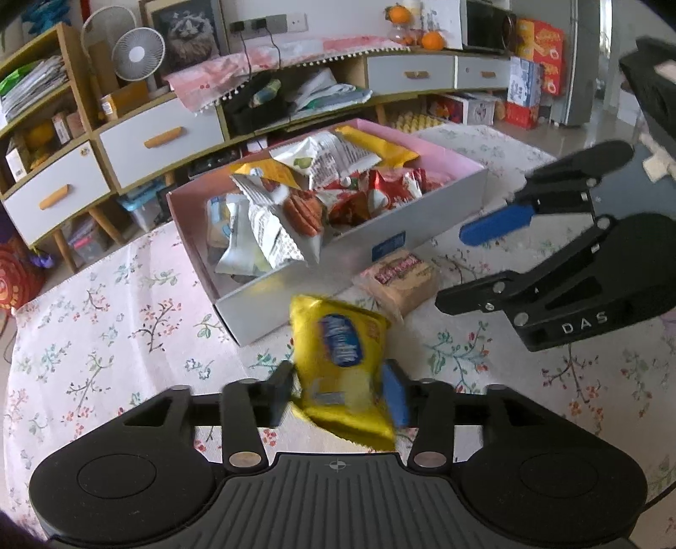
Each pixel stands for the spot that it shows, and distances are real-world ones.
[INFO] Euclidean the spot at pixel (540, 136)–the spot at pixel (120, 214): 1956 millimeters
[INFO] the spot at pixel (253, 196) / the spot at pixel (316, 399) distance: 114 millimeters
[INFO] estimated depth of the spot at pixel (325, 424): 126 millimeters
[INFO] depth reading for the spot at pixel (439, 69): 1046 millimeters
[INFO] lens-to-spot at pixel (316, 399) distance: 130 millimeters
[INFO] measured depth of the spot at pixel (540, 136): 1279 millimeters
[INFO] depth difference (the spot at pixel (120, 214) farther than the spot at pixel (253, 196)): 711 millimeters
